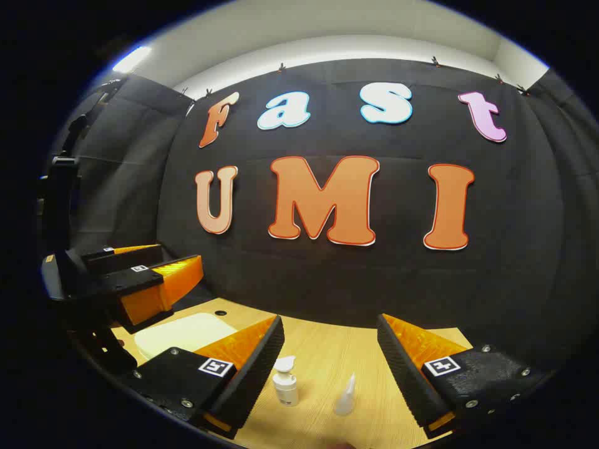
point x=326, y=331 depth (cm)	62.6
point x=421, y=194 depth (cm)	50.8
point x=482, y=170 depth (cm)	41.6
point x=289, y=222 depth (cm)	67.2
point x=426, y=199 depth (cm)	50.3
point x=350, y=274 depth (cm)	61.7
